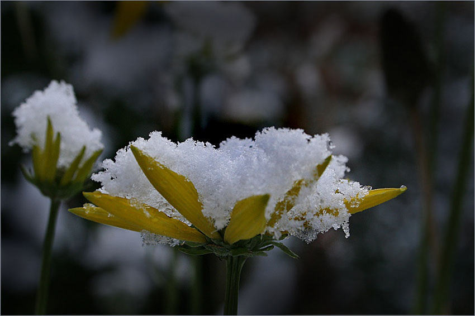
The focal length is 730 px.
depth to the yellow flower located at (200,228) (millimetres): 155
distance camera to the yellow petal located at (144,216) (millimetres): 153
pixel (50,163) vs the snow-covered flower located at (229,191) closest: snow-covered flower located at (229,191)
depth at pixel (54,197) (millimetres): 211
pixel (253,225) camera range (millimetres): 145
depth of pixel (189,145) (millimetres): 163
